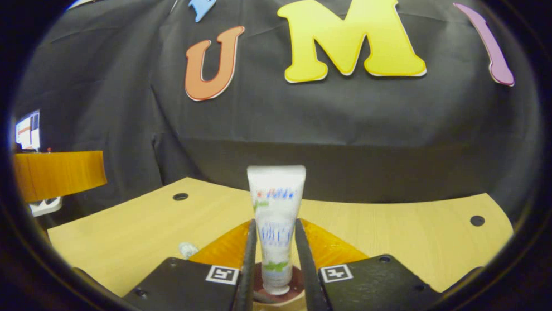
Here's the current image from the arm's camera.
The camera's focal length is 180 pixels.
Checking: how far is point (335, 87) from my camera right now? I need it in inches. It's roughly 15 in from the lens.
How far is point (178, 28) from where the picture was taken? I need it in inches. The camera is 24 in from point (178, 28).
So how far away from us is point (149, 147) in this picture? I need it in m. Maybe 0.77 m.
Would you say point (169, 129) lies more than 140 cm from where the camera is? No.
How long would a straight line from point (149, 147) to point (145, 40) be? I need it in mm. 701 mm or so.
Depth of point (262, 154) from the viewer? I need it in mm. 461 mm, roughly.
